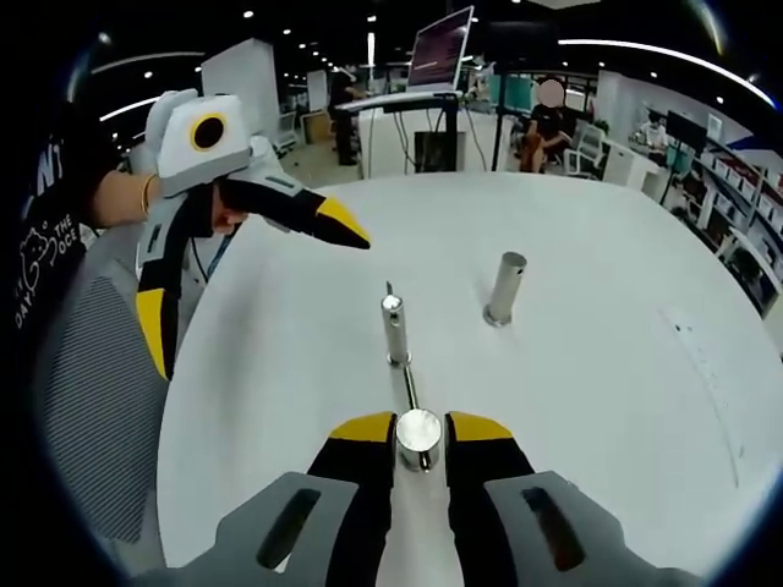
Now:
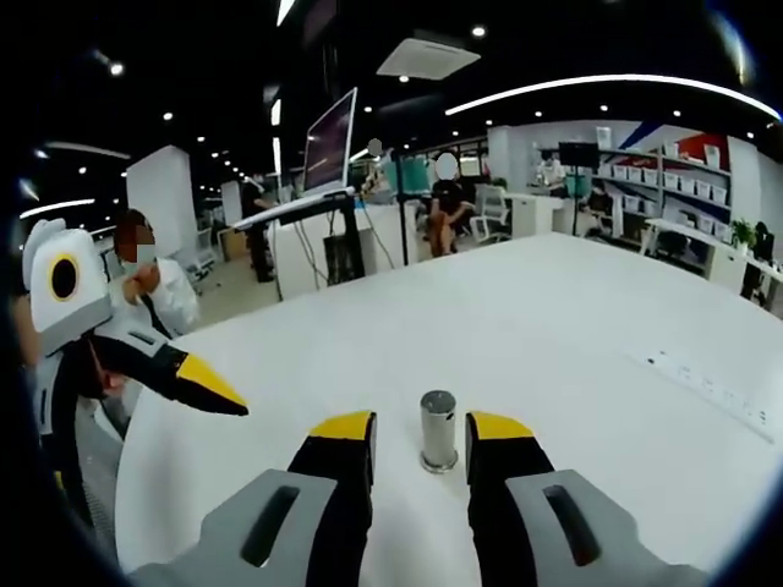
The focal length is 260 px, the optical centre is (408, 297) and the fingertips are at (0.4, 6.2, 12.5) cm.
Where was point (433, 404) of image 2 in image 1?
[510, 259]
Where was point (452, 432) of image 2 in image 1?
[514, 292]
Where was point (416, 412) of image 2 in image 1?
[494, 266]
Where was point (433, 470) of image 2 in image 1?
[492, 322]
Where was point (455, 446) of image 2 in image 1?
[511, 311]
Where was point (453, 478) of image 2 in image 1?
[505, 334]
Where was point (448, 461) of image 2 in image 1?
[502, 319]
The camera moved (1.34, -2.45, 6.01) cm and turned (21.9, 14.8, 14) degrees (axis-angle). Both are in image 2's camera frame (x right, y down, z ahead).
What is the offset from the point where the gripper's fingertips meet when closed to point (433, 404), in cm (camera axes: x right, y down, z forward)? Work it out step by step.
In image 1: (510, 259)
Lens distortion: too large to triangulate
Estimated depth ≈ 12.8 cm
Right of the camera ≈ 1.3 cm
Down from the camera ≈ 5.6 cm
From the fingertips = (right, down, depth) - fingertips = (1.3, 5.6, 12.8) - (0.4, 6.2, 12.5) = (0.9, -0.6, 0.3) cm
Between the fingers? yes
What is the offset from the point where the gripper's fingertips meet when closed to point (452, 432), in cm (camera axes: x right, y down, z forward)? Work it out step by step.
In image 1: (514, 292)
Lens distortion: too large to triangulate
Estimated depth ≈ 13.4 cm
Right of the camera ≈ 2.5 cm
Down from the camera ≈ 7.8 cm
From the fingertips = (right, down, depth) - fingertips = (2.5, 7.8, 13.4) - (0.4, 6.2, 12.5) = (2.1, 1.6, 0.9) cm
Between the fingers? maybe
